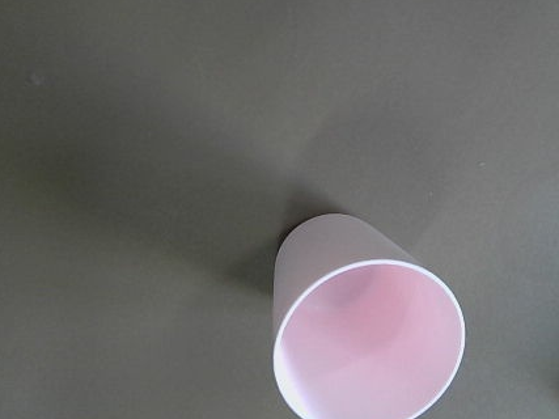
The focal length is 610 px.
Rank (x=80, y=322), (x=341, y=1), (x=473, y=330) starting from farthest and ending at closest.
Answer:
(x=473, y=330) > (x=80, y=322) > (x=341, y=1)

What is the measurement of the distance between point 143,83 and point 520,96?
0.585 ft

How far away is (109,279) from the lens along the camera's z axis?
0.973ft

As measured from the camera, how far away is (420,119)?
0.946 ft

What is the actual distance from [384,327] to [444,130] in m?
0.101

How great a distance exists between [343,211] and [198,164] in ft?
0.243

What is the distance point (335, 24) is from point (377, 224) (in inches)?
3.91

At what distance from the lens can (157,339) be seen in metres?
0.310

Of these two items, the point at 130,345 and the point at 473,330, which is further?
the point at 473,330

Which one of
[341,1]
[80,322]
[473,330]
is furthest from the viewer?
[473,330]

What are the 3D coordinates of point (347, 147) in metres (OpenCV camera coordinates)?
(0.033, -0.030, 0.289)

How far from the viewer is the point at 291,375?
258 mm

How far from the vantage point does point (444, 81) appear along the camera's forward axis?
28.4 centimetres

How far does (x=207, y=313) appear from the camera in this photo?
309 millimetres

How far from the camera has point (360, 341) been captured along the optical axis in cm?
29.4

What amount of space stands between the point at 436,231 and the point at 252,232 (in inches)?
3.76

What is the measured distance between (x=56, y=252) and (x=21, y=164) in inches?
1.69

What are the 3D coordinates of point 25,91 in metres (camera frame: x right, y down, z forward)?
(-0.106, -0.050, 0.265)

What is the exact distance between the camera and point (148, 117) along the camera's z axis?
274 mm

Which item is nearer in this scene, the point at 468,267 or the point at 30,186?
the point at 30,186

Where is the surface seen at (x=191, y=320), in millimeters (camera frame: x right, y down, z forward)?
(-44, 56, 309)

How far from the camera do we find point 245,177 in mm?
288

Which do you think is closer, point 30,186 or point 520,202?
point 30,186
